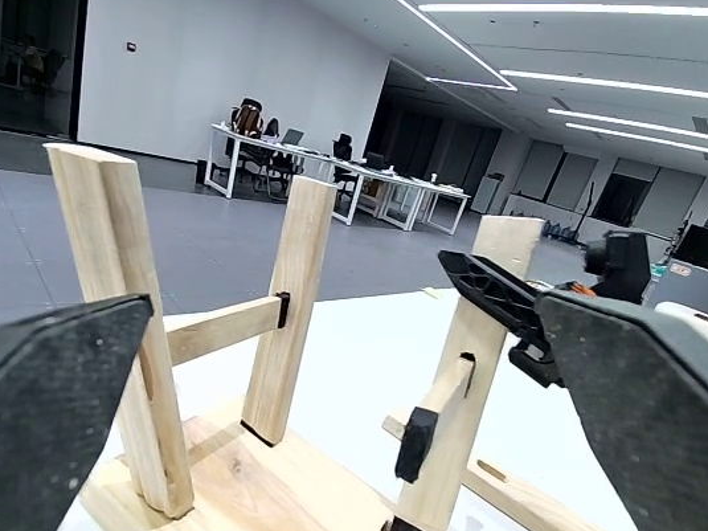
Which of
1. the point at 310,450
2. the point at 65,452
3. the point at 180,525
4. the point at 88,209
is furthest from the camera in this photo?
the point at 310,450

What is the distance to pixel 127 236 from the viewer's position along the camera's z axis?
0.613ft

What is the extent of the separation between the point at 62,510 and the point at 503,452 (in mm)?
464

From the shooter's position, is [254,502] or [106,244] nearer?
[106,244]

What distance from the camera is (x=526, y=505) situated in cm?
34.9

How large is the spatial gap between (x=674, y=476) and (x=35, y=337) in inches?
4.66

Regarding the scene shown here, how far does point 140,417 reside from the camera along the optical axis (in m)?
0.223

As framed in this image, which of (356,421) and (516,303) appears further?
(356,421)

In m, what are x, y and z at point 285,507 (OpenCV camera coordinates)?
(-0.049, 0.173, 0.277)

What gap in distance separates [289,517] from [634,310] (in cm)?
27.4

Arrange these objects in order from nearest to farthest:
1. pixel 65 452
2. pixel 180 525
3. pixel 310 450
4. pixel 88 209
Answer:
pixel 65 452 → pixel 88 209 → pixel 180 525 → pixel 310 450

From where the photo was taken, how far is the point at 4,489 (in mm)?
68

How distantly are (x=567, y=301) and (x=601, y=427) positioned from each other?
29mm

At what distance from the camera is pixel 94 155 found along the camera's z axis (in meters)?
0.179

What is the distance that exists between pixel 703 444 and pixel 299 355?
287mm

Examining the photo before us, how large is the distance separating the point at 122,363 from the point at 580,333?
109 mm

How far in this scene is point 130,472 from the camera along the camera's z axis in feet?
0.836

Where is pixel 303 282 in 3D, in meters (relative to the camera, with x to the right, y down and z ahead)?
(-0.038, 0.013, 0.305)

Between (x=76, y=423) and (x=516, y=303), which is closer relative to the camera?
(x=76, y=423)

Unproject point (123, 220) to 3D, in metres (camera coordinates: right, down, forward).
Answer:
(-0.102, -0.019, 0.185)

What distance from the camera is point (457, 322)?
0.272 metres

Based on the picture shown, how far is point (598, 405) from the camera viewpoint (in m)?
0.081

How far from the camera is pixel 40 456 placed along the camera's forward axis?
7.5 cm
